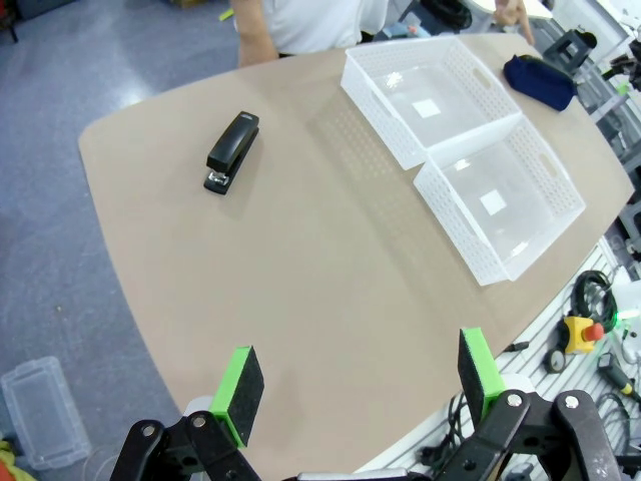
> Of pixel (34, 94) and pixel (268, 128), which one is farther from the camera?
pixel (34, 94)
